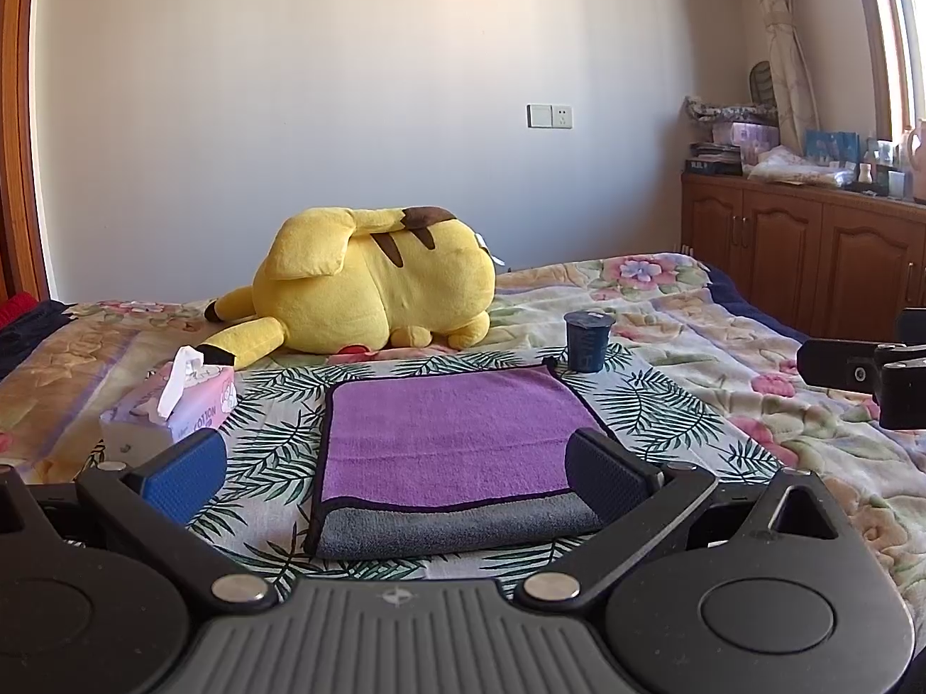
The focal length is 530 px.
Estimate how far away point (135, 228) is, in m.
1.737
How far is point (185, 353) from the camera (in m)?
0.526
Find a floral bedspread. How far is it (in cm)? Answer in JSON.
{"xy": [112, 339], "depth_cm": 80.7}
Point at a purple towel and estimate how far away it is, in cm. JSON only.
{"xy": [420, 467], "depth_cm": 46.4}
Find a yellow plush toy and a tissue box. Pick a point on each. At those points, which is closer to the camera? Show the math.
Yellow plush toy: pixel (341, 278), depth ≈ 78.8 cm
Tissue box: pixel (132, 438), depth ≈ 44.7 cm
Comparison: 44.7 < 78.8
Closer to the camera: tissue box
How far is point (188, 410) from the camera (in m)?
0.476
